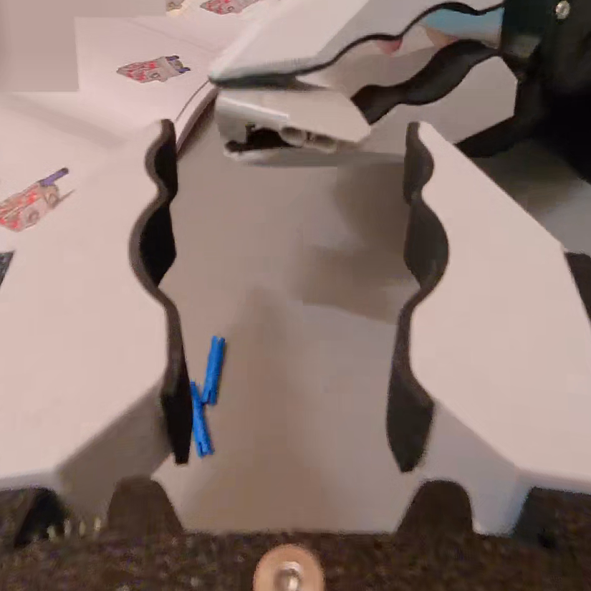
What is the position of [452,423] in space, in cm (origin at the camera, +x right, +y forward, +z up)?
(1.8, 7.2, -1.4)

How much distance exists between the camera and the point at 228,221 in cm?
24.9

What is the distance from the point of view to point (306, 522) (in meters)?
0.201

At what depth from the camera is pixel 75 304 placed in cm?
8.5

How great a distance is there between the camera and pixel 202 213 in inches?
9.80

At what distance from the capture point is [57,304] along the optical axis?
0.277 ft

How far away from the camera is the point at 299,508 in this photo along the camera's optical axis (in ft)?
0.664

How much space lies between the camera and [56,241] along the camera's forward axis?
0.095 m

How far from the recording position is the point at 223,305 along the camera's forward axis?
0.759ft

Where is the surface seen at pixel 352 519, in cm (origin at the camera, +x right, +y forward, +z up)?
(1.8, 20.3, -6.9)

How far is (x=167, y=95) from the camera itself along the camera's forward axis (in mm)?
258

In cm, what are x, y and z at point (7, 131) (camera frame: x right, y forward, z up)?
(-12.4, 23.7, 7.2)
